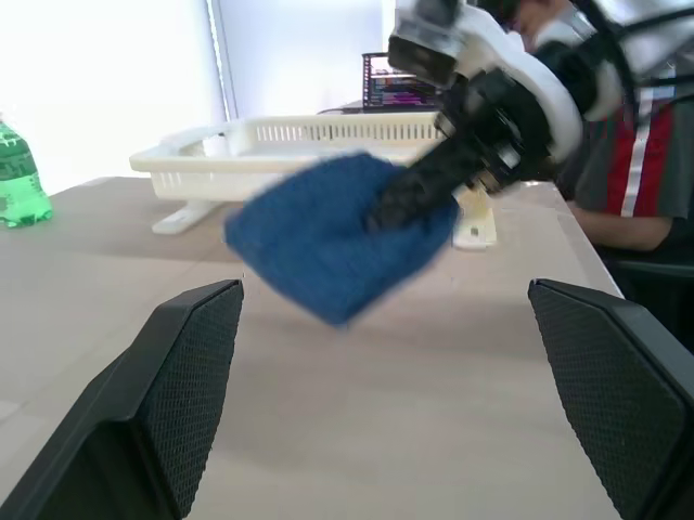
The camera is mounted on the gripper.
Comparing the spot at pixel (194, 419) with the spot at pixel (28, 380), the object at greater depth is the spot at pixel (28, 380).
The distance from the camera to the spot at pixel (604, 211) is eighty-three centimetres.
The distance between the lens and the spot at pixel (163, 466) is six centimetres.
